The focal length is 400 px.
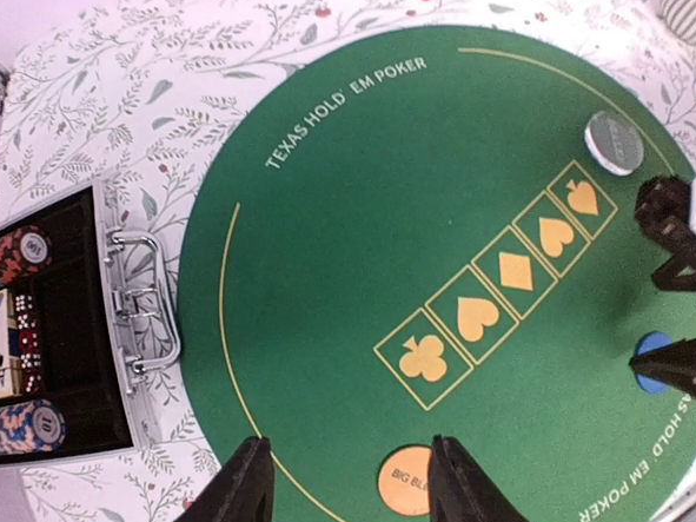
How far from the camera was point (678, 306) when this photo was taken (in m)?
0.257

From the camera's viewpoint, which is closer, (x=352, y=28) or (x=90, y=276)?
(x=90, y=276)

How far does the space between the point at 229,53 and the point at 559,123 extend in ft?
1.000

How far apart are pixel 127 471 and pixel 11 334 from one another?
14.8cm

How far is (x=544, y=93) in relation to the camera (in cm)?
30.7

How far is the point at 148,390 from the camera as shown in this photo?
258mm

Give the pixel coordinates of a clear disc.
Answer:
(614, 143)

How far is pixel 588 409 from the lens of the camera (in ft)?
0.796

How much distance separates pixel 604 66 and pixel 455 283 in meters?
0.289

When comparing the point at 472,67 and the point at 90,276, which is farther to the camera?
the point at 472,67

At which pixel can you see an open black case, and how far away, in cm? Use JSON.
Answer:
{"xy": [81, 328], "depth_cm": 26.4}

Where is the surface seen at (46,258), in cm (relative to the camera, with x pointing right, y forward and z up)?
(-25.2, 27.1, 0.1)

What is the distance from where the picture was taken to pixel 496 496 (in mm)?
65

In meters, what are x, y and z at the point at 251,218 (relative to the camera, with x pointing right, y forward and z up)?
(-0.070, 0.285, 0.031)

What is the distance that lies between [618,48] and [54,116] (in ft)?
1.999

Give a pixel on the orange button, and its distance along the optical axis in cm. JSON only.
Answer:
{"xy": [402, 481], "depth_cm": 23.7}

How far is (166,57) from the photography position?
33.3 cm

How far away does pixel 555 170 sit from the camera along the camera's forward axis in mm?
289

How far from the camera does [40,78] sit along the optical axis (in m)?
0.341

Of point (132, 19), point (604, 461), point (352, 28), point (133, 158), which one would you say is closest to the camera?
point (604, 461)
